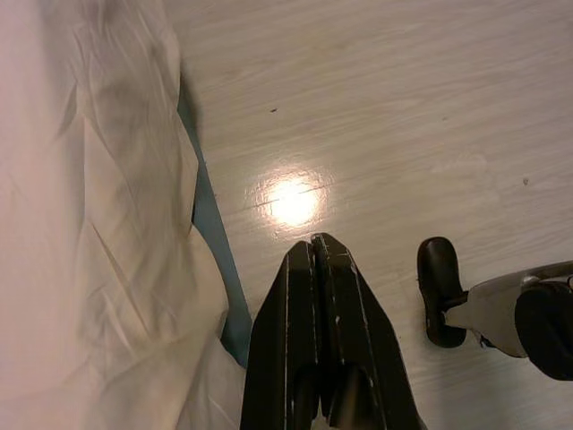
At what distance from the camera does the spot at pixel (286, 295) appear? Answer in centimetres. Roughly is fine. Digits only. 8
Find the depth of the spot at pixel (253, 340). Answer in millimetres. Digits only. 72
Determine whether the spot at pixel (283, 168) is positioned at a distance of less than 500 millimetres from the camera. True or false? False.
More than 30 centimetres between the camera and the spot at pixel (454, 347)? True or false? True.
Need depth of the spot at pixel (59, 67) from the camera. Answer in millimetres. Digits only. 249
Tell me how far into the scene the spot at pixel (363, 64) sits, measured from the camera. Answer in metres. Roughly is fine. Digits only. 0.71
